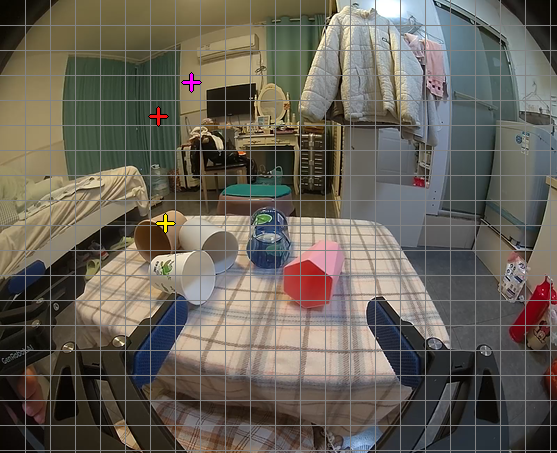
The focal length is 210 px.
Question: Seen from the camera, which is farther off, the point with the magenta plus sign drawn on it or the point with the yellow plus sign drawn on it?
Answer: the point with the magenta plus sign drawn on it

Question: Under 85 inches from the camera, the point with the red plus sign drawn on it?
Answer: no

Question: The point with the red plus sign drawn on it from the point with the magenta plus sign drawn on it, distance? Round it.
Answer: about 33 inches

